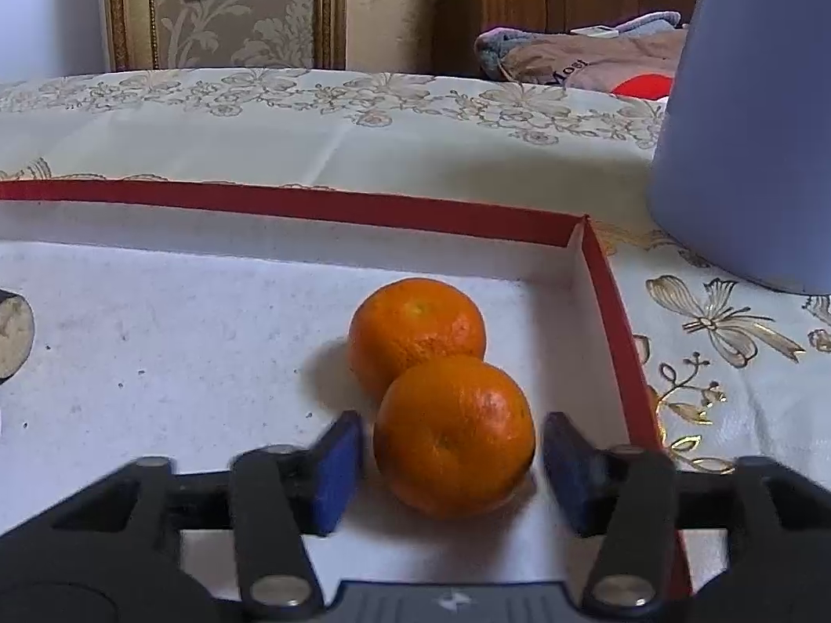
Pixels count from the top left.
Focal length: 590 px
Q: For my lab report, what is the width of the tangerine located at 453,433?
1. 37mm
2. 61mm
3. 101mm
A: 1. 37mm
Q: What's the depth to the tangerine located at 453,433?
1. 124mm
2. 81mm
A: 1. 124mm
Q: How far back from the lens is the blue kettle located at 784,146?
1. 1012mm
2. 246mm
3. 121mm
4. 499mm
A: 2. 246mm
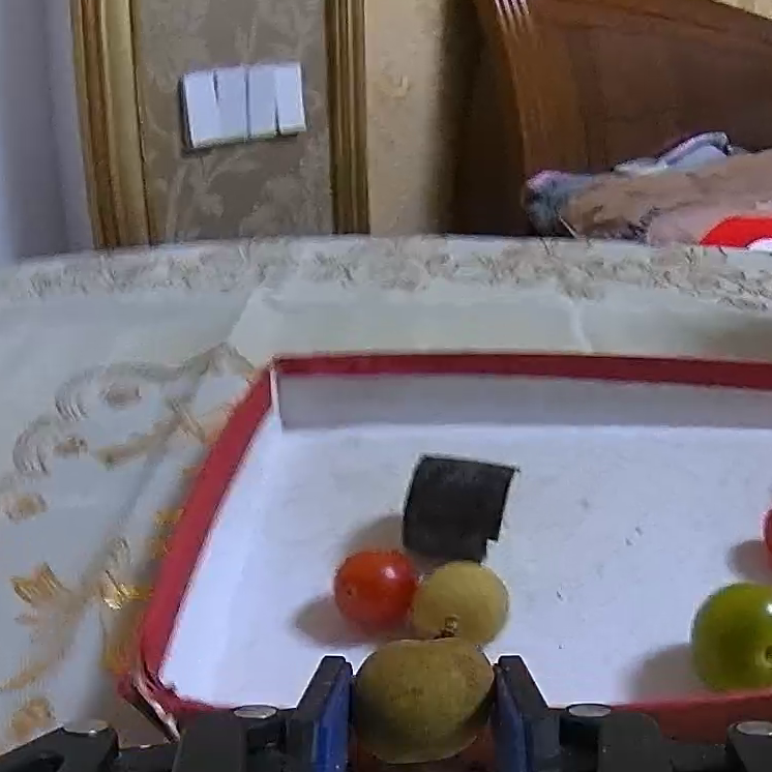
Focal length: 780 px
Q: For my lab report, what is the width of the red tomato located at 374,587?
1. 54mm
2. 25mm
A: 2. 25mm
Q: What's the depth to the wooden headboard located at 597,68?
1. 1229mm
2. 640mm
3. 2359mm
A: 1. 1229mm
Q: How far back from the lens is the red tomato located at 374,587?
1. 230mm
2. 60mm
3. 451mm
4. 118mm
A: 1. 230mm
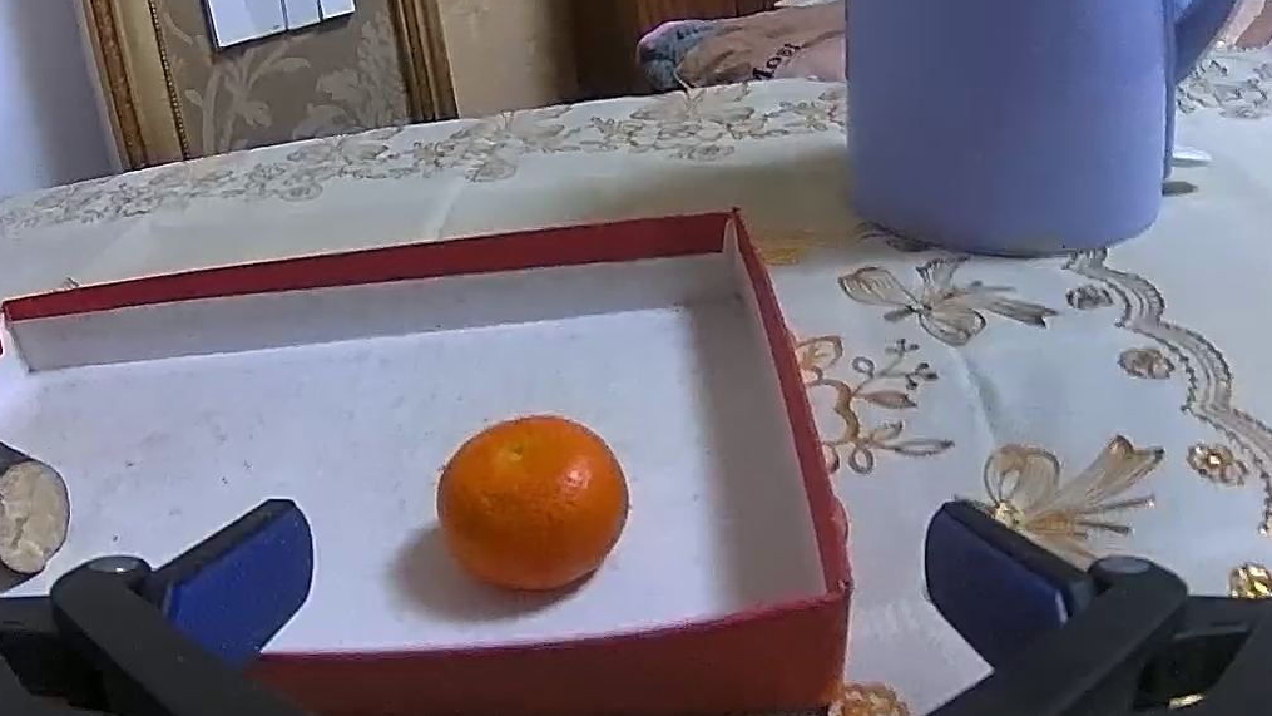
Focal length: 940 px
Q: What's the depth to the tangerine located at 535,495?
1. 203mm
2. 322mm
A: 1. 203mm
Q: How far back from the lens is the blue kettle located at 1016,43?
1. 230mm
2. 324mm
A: 2. 324mm
